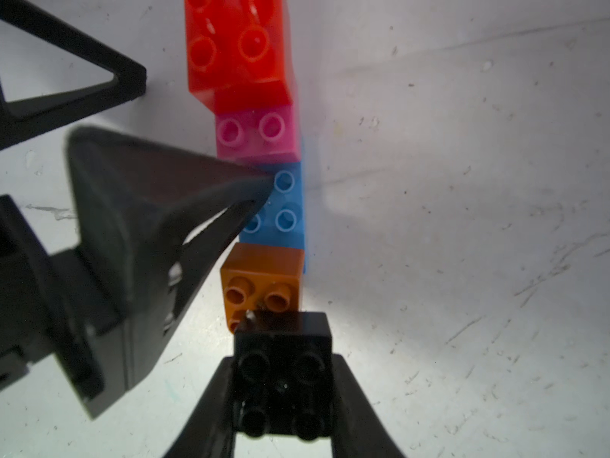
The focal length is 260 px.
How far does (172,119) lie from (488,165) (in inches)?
6.44

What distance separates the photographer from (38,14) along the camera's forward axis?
88 millimetres

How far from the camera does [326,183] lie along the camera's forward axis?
134 millimetres

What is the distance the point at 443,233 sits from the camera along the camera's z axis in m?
0.13

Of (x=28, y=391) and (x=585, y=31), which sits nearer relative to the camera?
(x=585, y=31)

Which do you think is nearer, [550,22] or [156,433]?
[550,22]

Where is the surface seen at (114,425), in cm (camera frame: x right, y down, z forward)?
(-12.0, 11.4, 15.1)

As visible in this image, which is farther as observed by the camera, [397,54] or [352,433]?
[397,54]

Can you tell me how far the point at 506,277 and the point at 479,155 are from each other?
0.06m

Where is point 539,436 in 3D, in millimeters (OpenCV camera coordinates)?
(109, 91, 135)

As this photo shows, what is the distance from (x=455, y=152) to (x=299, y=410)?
0.12 m

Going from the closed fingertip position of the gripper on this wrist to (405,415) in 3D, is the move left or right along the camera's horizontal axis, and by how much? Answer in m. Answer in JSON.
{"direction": "right", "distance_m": 0.059}

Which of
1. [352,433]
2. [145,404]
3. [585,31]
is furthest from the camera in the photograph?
[145,404]

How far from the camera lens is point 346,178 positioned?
13.3 cm

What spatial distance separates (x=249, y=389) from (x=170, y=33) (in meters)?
0.17

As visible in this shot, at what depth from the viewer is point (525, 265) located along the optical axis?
131 mm

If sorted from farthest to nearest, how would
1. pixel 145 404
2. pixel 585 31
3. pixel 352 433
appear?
pixel 145 404 > pixel 585 31 > pixel 352 433

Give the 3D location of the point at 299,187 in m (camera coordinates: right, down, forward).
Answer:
(-0.003, -0.018, 0.115)

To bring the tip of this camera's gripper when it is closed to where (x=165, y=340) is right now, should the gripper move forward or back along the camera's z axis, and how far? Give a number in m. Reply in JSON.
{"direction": "back", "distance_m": 0.022}

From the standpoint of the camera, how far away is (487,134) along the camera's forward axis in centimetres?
12.8

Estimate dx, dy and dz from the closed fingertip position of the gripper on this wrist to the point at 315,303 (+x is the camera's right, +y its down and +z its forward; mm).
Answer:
(14, -12, 43)

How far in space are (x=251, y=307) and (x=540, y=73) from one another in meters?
0.16

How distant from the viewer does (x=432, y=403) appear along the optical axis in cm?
13.7

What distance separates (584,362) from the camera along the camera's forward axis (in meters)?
0.13

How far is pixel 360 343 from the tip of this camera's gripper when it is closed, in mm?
56

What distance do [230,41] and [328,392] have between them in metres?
0.10

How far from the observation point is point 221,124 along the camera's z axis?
9.3 centimetres
